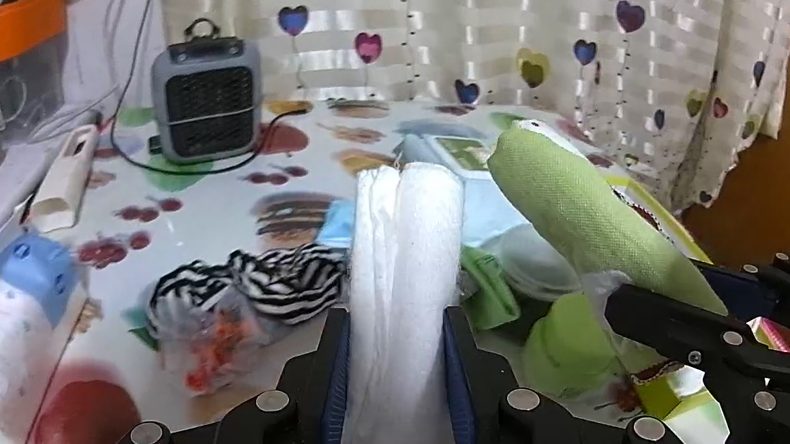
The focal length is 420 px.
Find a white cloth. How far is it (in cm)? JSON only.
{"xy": [406, 244], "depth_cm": 12.7}
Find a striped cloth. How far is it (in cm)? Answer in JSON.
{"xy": [285, 284], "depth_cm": 27.2}
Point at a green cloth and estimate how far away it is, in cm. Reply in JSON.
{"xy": [493, 306], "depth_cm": 25.9}
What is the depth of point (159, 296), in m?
0.244
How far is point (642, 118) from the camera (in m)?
0.798
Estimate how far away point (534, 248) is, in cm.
28.2
